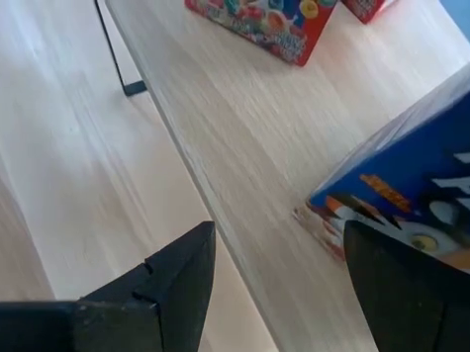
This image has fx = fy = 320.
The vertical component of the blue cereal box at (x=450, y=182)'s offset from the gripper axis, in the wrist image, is 31 millimeters up.
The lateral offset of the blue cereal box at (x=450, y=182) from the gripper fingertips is 32 millimeters to the right.
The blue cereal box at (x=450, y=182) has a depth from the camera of 68 millimeters.
